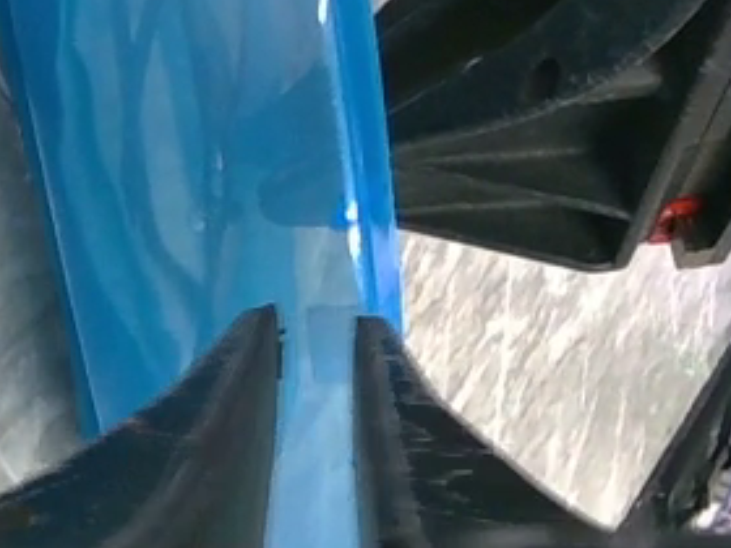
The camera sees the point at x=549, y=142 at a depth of 20 centimeters.
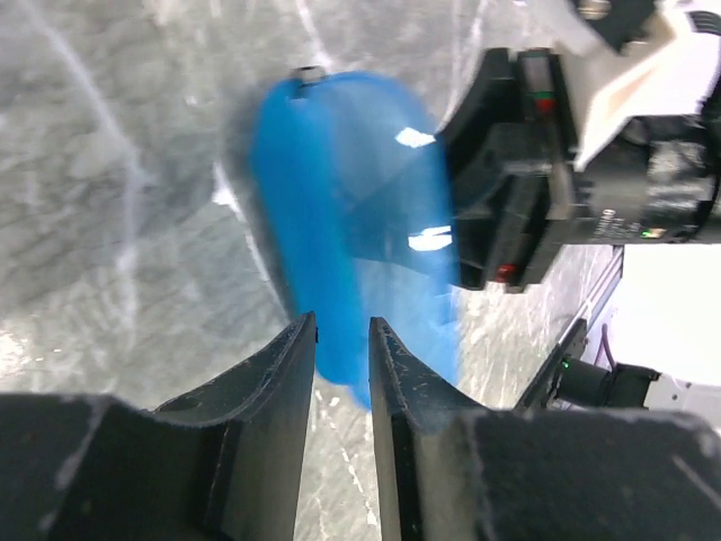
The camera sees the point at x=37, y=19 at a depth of 14 centimeters.
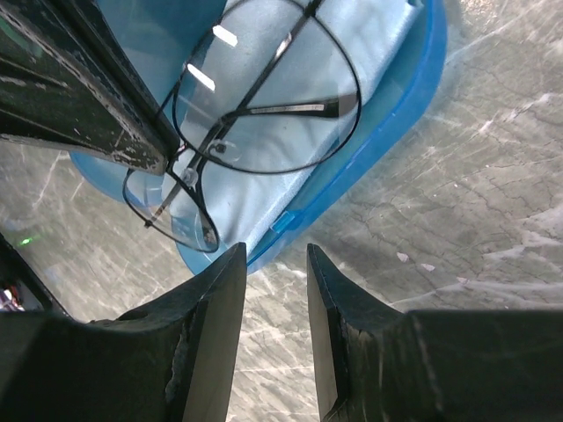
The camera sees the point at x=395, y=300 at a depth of 15 centimeters.
